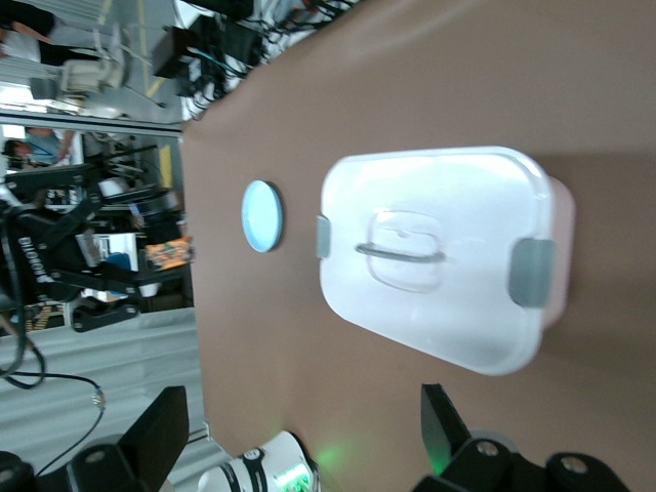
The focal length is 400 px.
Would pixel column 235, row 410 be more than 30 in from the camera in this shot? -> Yes.
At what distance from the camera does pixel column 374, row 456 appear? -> 78.4 cm.
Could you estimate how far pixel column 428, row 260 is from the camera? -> 45.7 cm.
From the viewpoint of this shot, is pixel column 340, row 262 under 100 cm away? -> Yes.
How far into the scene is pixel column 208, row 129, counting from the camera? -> 129.4 cm.
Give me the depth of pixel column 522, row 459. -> 10.6 cm.
